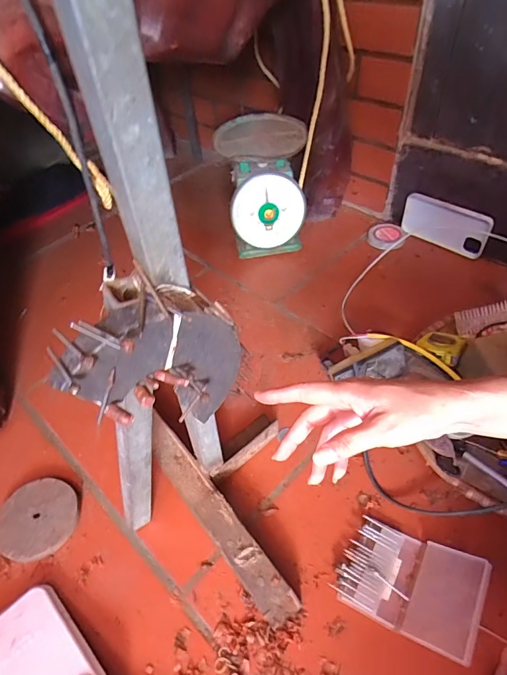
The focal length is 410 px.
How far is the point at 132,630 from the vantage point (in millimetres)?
408

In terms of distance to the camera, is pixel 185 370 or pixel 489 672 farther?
pixel 489 672

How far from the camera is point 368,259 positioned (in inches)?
31.57

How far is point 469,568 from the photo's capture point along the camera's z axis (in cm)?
39.2

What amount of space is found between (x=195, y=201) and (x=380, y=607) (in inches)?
31.93

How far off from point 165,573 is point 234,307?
0.424 m

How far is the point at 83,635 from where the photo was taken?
405mm

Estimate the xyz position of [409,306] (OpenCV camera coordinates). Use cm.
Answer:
(26.6, -5.0, 69.9)

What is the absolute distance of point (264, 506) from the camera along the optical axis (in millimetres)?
482

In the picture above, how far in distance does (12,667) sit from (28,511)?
17.0cm

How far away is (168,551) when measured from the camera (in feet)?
1.509

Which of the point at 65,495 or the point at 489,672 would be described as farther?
the point at 65,495

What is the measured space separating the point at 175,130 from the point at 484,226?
0.823m

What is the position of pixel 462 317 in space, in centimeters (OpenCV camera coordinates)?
(31.6, -2.7, 61.8)

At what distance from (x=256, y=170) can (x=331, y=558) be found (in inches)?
24.51

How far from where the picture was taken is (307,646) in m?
0.384

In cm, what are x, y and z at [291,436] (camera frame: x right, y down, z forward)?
(3.4, 9.1, 35.9)

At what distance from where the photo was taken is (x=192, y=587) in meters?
0.432

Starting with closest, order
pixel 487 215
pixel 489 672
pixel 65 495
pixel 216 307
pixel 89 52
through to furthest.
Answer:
pixel 89 52
pixel 216 307
pixel 489 672
pixel 65 495
pixel 487 215

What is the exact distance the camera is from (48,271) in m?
0.912

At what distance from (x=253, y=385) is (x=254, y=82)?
2.296ft

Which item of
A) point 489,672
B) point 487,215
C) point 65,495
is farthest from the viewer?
point 487,215
